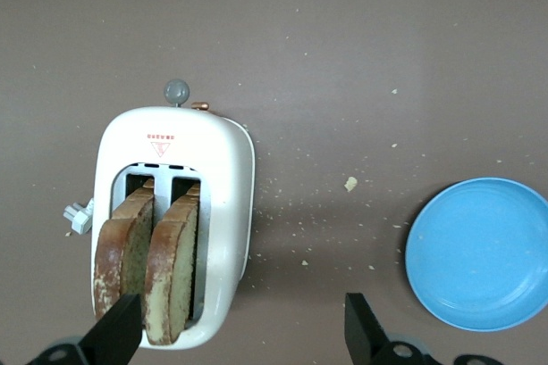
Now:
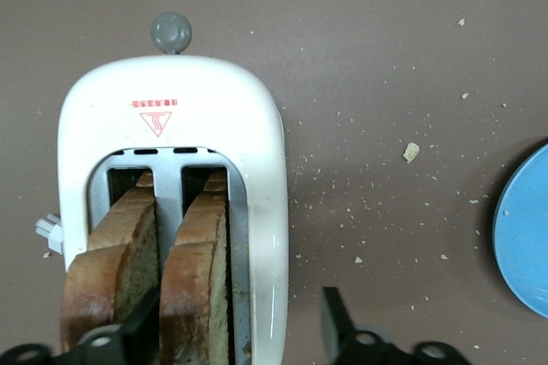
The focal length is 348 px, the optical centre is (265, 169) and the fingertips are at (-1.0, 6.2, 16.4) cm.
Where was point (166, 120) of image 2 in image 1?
[166, 148]
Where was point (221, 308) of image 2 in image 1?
[187, 269]
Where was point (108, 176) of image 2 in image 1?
[126, 178]
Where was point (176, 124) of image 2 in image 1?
[172, 150]
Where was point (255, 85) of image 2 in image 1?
[224, 132]
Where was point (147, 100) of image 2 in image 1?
[156, 134]
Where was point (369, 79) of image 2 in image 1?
[323, 126]
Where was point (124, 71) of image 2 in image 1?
[144, 115]
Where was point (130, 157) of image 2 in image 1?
[141, 168]
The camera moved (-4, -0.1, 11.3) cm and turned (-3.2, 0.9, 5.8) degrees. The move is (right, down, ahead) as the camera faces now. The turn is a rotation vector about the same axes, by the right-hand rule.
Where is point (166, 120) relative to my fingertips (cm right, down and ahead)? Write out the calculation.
Match in image 1: (166, 148)
Lens distortion: small, but the parallax is too slight for a reliable depth
Depth by eye ≈ 18.2 cm
Right of the camera = (x - centre x) × depth / focal length = (166 - 265) × 18.2 / 348 = -5.2 cm
Down from the camera = (y - centre y) × depth / focal length = (120 - 169) × 18.2 / 348 = -2.6 cm
Offset = (right, down, depth) - fingertips = (-5.2, -2.6, 18.2) - (-1.0, 6.2, 16.4) = (-4.2, -8.8, 1.8) cm
If I closed now, would that point be between the fingertips? no
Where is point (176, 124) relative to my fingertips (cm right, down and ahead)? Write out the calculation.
Match in image 1: (172, 150)
Lens distortion: small, but the parallax is too slight for a reliable depth
Depth by eye ≈ 18.3 cm
Right of the camera = (x - centre x) × depth / focal length = (176 - 265) × 18.3 / 348 = -4.7 cm
Down from the camera = (y - centre y) × depth / focal length = (124 - 169) × 18.3 / 348 = -2.4 cm
Offset = (right, down, depth) - fingertips = (-4.7, -2.4, 18.3) - (-1.0, 6.2, 16.4) = (-3.7, -8.6, 1.9) cm
If I closed now, would that point be between the fingertips? no
